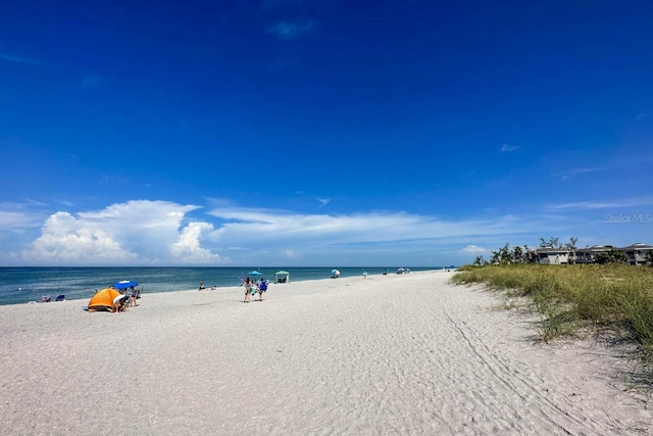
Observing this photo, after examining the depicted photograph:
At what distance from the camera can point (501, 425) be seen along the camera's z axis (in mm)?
4305

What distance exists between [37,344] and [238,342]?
20.3ft

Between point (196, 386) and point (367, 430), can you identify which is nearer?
point (367, 430)

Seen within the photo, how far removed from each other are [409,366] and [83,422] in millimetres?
5764

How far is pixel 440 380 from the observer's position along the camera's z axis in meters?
6.02

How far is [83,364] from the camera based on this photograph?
8016 mm

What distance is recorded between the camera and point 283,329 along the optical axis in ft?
38.3

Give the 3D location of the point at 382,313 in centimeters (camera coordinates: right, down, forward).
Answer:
(237, 408, 1418)

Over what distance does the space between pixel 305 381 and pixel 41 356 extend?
7.44 metres

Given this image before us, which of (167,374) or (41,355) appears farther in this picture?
(41,355)

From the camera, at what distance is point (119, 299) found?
1812cm

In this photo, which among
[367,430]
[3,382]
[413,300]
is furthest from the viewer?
[413,300]

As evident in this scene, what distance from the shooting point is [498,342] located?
7.97 m

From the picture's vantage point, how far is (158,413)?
208 inches

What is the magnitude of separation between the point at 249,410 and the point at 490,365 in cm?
459

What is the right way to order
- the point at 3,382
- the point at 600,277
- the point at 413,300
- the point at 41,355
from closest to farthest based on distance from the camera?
1. the point at 3,382
2. the point at 41,355
3. the point at 600,277
4. the point at 413,300

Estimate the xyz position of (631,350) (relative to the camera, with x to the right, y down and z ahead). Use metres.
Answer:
(5.41, 2.36, 5.91)

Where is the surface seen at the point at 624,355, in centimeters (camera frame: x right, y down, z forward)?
(519, 239, 579)

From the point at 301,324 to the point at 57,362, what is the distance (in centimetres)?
717

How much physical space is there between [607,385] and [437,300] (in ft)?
41.1

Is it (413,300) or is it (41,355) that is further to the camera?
(413,300)

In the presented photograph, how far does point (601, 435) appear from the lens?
3.80 metres

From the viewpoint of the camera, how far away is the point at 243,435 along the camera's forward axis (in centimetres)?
448
